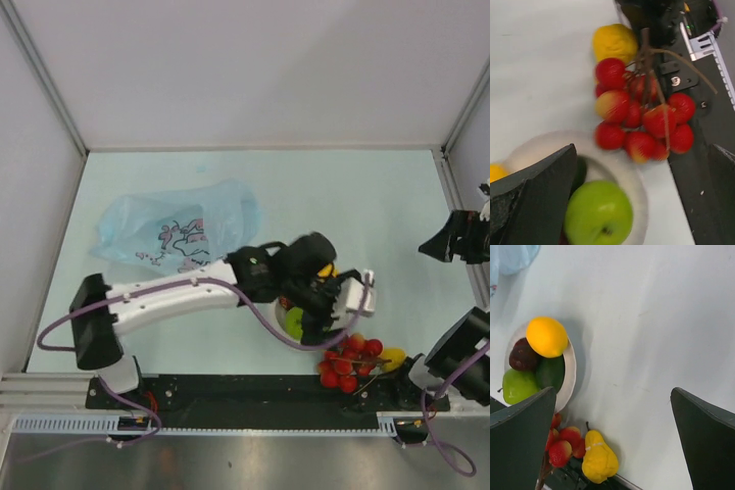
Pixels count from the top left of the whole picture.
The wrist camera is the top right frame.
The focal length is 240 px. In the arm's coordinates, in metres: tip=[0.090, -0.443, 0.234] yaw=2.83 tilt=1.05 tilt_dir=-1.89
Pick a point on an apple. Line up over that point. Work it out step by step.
Apple: at (598, 216)
Where the gripper would land: (640, 157)
Error right in the image ≈ -0.045 m
Error up in the image ≈ -0.061 m
Image right, in the arm's axes = (cos(yaw), sin(yaw)) = (cos(2.83), sin(2.83)) = (-0.952, 0.307)
Image up, in the arm's axes = (-sin(yaw), cos(yaw)) = (-0.307, -0.952)
Move = error right × image right + error up × image up = -0.045 × (-0.952, 0.307) + (-0.061) × (-0.307, -0.952) = (0.062, 0.044) m
Target = tip + move = (0.090, -0.443) + (0.062, 0.044) = (0.152, -0.399) m
Distance to move = √(0.062² + 0.044²) = 0.076 m
Lined up to begin with (within 0.02 m)? 0.076 ≥ 0.02, so no
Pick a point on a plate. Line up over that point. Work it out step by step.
Plate: at (623, 164)
Where the gripper would land: (640, 157)
Error right in the image ≈ -0.022 m
Error up in the image ≈ -0.008 m
Image right, in the arm's axes = (cos(yaw), sin(yaw)) = (cos(2.83), sin(2.83)) = (-0.952, 0.307)
Image up, in the arm's axes = (-sin(yaw), cos(yaw)) = (-0.307, -0.952)
Move = error right × image right + error up × image up = -0.022 × (-0.952, 0.307) + (-0.008) × (-0.307, -0.952) = (0.023, 0.001) m
Target = tip + move = (0.090, -0.443) + (0.023, 0.001) = (0.113, -0.442) m
Distance to move = √(0.023² + 0.001²) = 0.023 m
Lined up to begin with (within 0.02 m)? 0.023 ≥ 0.02, so no
